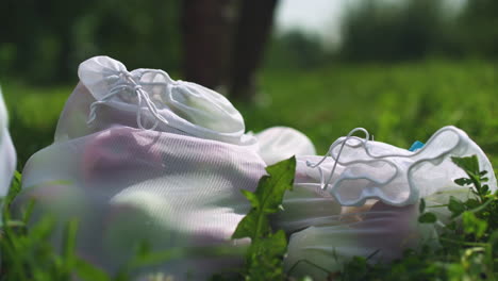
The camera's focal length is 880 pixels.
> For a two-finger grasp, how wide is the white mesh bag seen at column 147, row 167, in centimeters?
Around 18.0 centimeters
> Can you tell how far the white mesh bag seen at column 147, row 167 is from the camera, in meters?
Around 0.765 meters
